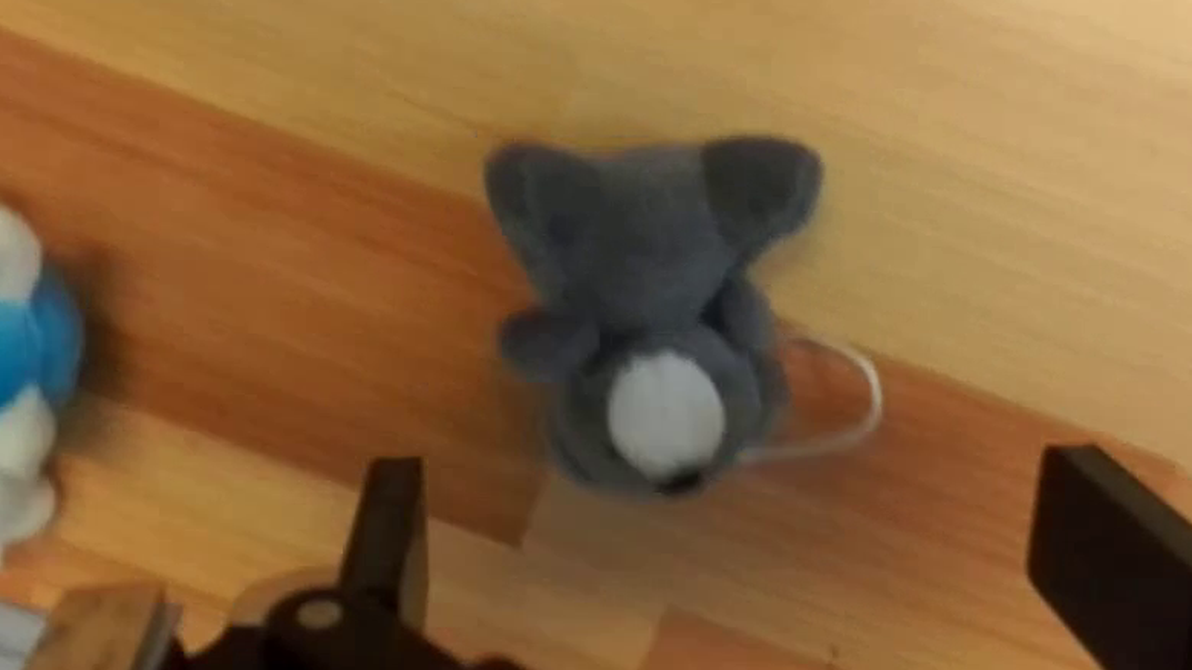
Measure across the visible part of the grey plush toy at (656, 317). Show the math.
Actual span ≈ 5.7 cm
Edges: (652, 145), (662, 495)
Span in the image = √((662 - 652)² + (495 - 145)²) = 350 px
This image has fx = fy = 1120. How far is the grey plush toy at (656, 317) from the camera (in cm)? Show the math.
Depth = focal length · actual span / span in the image = 1120 · 5.7 / 350 = 18.2 cm
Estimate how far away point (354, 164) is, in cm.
20.7
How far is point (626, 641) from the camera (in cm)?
23.2
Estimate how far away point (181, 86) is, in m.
0.206
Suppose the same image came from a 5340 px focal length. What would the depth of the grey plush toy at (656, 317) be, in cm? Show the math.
Depth = focal length · actual span / span in the image = 5340 · 5.7 / 350 = 87.0 cm
